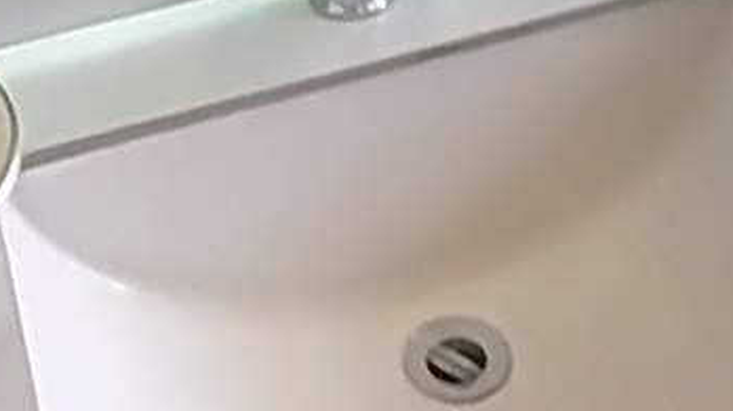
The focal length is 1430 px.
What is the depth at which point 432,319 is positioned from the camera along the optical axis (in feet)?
2.772

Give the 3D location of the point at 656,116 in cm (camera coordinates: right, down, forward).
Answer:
(16.7, -5.1, 82.2)

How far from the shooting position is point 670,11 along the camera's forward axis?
0.826 metres

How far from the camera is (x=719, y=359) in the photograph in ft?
2.504

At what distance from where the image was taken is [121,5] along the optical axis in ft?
2.690

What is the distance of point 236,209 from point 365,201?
0.077 metres

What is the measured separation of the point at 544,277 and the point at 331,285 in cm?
12.7

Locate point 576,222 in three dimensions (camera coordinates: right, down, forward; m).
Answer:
(0.123, 0.010, 0.838)

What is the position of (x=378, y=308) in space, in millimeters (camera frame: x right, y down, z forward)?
(7, 61, 855)

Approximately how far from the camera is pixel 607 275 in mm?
818

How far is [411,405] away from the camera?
0.815m

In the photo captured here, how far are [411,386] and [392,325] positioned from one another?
4.2cm

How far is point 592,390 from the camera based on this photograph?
796 mm

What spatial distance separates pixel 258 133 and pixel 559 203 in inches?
7.26

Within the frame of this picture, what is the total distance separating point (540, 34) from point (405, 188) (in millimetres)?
122

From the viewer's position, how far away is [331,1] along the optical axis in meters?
0.819

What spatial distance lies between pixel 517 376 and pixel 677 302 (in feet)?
0.328

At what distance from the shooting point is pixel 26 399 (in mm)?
643
